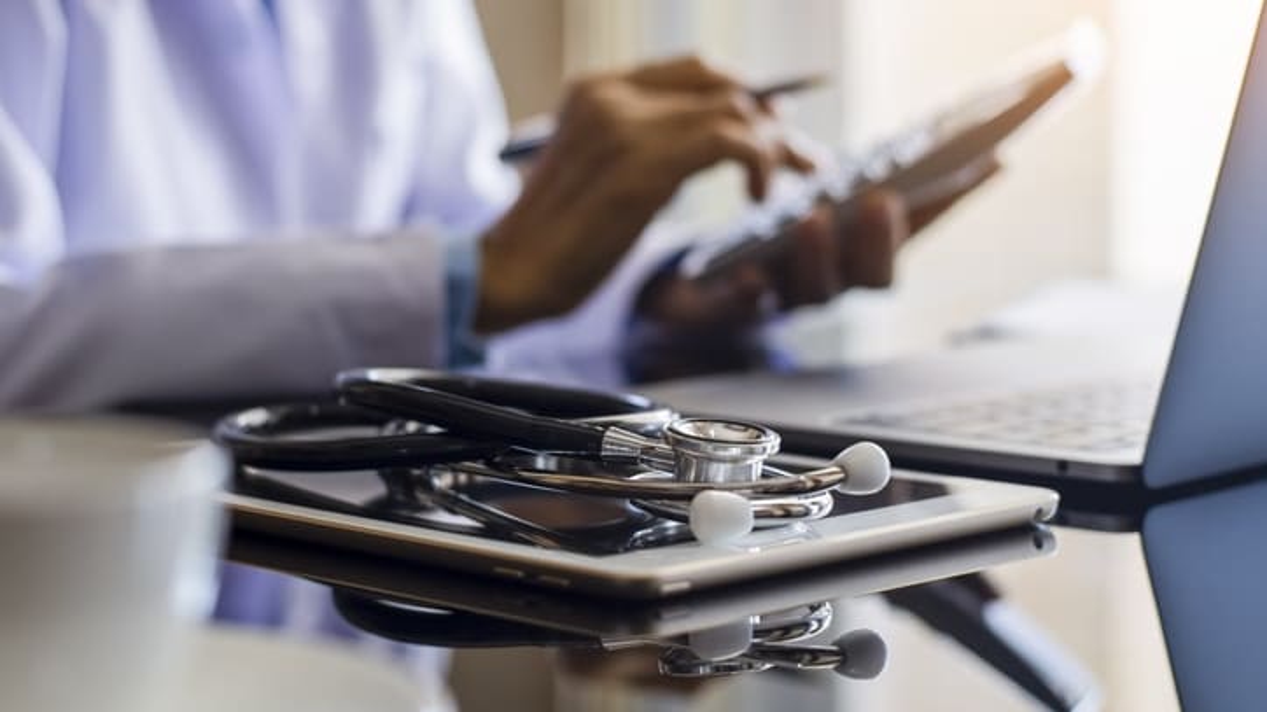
Which is the more distant of the stethoscope located at (552, 448) and the blue shirt cuff located at (462, 301)? Return JSON. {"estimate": "blue shirt cuff"}
Actual length of the handheld tablet located at (618, 541), please. I need it in cm. Return JSON. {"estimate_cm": 24.1}
Camera-wise, the laptop keyboard or the stethoscope tubing, which is closer? Return JSON. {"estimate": "stethoscope tubing"}
At what distance from the camera does the handheld tablet located at (618, 541) appear, in cm? Return JSON. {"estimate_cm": 73.8}
